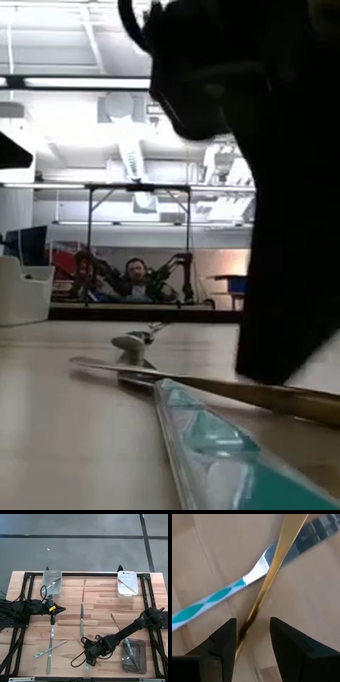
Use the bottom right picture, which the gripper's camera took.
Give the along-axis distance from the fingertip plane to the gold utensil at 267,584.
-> 0.9 cm.
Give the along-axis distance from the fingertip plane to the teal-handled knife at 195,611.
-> 0.7 cm.
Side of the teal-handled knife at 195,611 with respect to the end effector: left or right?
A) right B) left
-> B
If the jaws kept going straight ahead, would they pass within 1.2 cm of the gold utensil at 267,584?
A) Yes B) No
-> B
